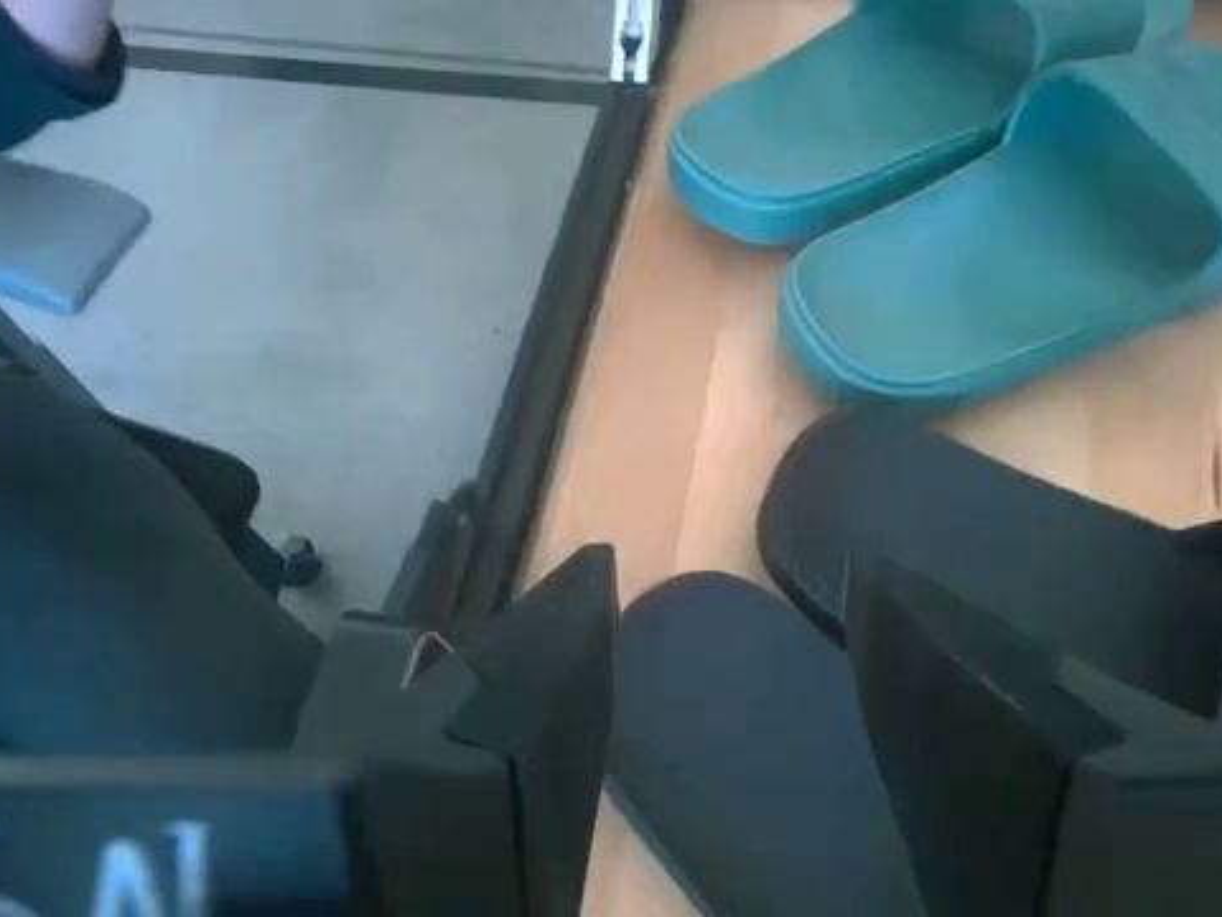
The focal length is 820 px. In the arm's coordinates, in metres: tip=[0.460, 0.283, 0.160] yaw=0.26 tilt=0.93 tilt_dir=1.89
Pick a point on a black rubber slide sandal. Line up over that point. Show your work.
Black rubber slide sandal: pixel (747, 788)
Spot straight below the gripper: (739, 792)
Offset right in the image ≈ 0.002 m
Offset up in the image ≈ 0.000 m
Image right, in the arm's axes = (cos(yaw), sin(yaw)) = (cos(0.26), sin(0.26)) = (0.966, 0.257)
Image up, in the arm's axes = (-sin(yaw), cos(yaw)) = (-0.257, 0.966)
Move = offset right × image right + offset up × image up = 0.002 × (0.966, 0.257) + 0.000 × (-0.257, 0.966) = (0.002, 0.001) m
New position = tip + move = (0.460, 0.283) + (0.002, 0.001) = (0.462, 0.284) m
Length of the move = √(0.002² + 0.001²) = 0.002 m
Already lined up (within 0.02 m)? 0.002 < 0.02, so yes
